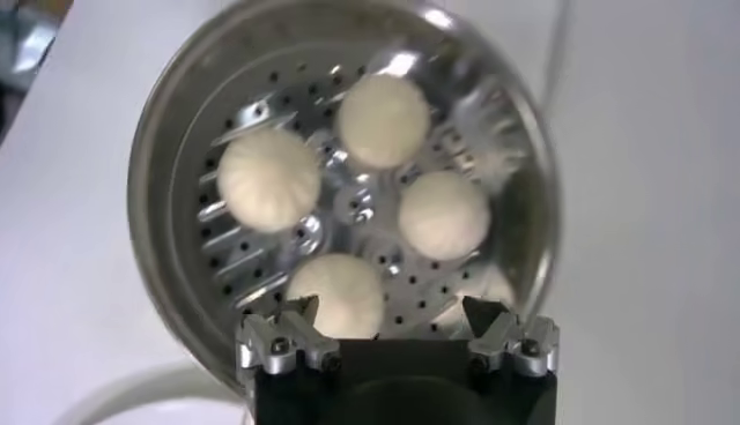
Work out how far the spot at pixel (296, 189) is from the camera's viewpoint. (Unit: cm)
27.2 cm

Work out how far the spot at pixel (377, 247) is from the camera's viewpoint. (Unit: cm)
32.4 cm

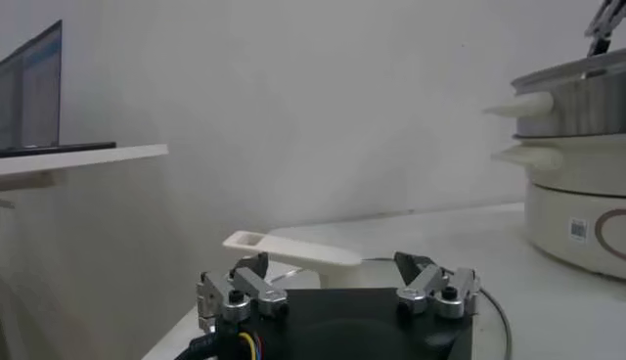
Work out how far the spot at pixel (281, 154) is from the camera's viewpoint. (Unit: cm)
73.9 cm

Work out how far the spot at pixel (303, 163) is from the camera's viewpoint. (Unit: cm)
73.1 cm

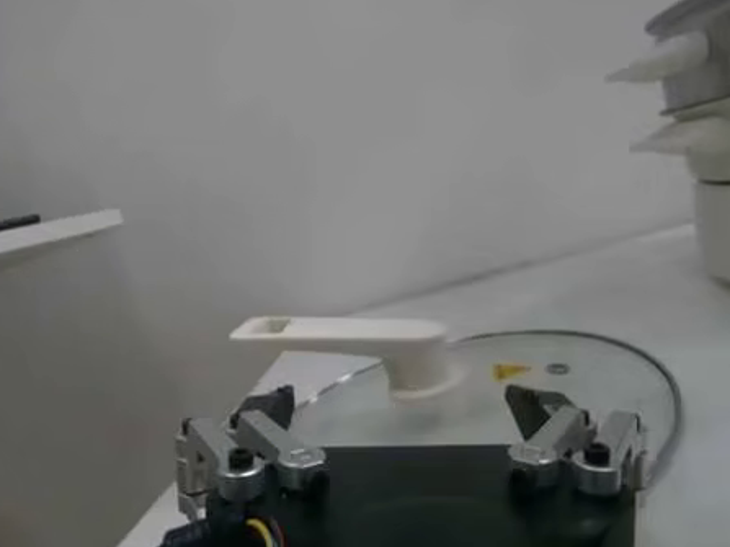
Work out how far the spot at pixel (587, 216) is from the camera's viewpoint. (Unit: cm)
69.4 cm

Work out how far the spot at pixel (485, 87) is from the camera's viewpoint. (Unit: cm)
68.7 cm

